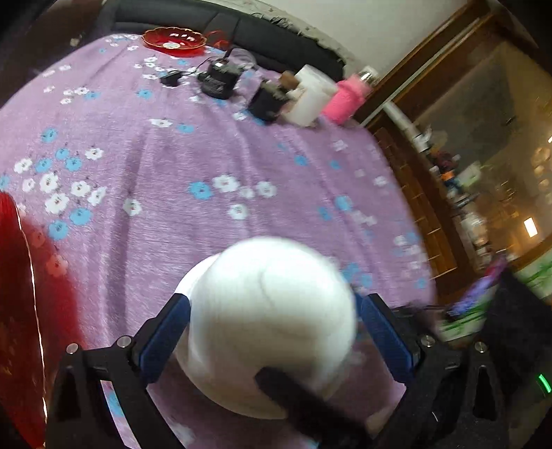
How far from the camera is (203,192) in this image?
0.20 m

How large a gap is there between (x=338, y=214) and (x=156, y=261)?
244 millimetres

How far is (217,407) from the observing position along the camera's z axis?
0.11 meters

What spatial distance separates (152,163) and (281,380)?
210 millimetres

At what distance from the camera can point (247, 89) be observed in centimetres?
36.4

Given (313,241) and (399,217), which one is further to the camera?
(399,217)

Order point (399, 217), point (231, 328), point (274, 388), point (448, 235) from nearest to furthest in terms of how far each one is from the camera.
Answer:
point (274, 388)
point (231, 328)
point (399, 217)
point (448, 235)

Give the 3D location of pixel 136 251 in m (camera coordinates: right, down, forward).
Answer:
(-0.108, 0.019, 0.140)

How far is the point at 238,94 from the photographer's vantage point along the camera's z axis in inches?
13.32

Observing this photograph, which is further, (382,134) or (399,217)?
(382,134)

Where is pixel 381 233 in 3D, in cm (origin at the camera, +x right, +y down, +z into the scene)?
(18.8, 1.4, 35.2)

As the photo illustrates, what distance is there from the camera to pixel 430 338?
6.2 centimetres

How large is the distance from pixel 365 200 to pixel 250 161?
0.757ft

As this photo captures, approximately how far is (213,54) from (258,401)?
617 mm

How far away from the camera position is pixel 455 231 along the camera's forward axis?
2.353ft

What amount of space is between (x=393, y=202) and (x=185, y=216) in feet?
1.45

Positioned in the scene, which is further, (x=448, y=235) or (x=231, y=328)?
(x=448, y=235)

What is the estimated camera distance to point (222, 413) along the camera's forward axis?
108 millimetres

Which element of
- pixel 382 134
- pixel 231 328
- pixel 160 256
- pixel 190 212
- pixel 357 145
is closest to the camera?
pixel 231 328

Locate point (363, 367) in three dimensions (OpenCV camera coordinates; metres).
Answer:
(0.102, 0.163, 0.192)

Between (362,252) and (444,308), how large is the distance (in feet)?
0.68

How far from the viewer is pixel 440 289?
749 millimetres

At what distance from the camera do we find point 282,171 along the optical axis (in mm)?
281
